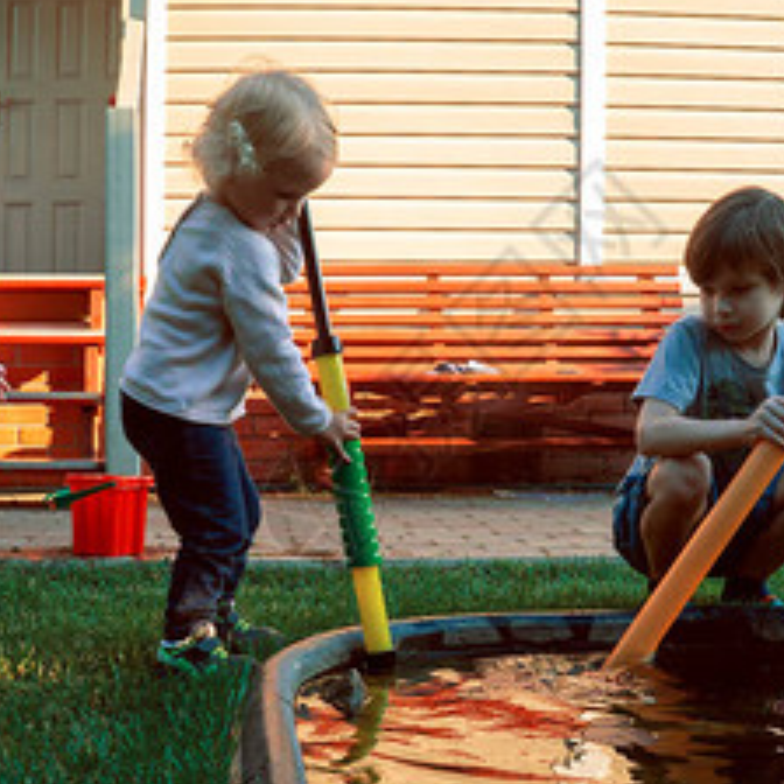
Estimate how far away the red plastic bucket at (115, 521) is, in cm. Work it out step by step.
Opposite edges: (69, 509), (148, 509)
Physical size ≈ 23.1 cm
Size in the image = 148 - 69 = 79 px
Focal length ≈ 1410 px
Distance = focal length · physical size / size in the image = 1410 · 23.1 / 79 = 412.3 cm
